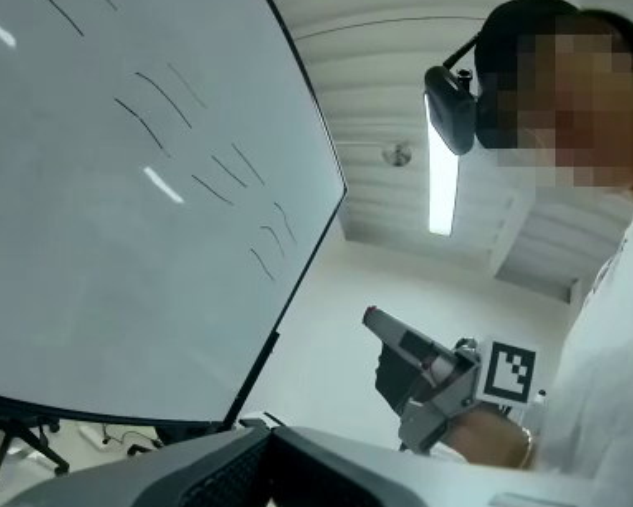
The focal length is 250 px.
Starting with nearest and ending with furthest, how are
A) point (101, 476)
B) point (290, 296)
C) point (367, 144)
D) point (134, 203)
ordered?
point (101, 476) → point (134, 203) → point (290, 296) → point (367, 144)

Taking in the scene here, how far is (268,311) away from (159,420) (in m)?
0.392

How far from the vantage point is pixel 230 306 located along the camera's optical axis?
0.529 m

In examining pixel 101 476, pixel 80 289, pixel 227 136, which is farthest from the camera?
pixel 227 136

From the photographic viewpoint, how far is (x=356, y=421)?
1952 millimetres

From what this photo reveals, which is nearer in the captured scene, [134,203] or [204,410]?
[134,203]

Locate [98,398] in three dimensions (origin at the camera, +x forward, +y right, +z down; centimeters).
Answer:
(26.4, -35.1, 23.3)

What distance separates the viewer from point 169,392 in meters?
0.397

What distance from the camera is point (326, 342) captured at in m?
2.466

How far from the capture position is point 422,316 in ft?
8.305

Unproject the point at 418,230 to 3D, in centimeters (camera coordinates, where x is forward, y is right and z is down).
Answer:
(279.4, 113.5, -27.0)

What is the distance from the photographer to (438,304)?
258.3 centimetres

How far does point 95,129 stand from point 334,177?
71.6cm

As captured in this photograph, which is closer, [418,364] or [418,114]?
[418,364]

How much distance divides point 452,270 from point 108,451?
11.562 ft

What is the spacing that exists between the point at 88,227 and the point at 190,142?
0.709 feet

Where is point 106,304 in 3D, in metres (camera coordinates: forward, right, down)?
(0.283, -0.309, 0.068)

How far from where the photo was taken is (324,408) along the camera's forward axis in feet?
6.718

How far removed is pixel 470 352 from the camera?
0.254 metres

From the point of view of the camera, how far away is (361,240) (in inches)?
129.91

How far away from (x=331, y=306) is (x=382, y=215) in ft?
3.821

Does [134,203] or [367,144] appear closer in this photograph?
[134,203]

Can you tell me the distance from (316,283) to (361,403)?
4.608 feet
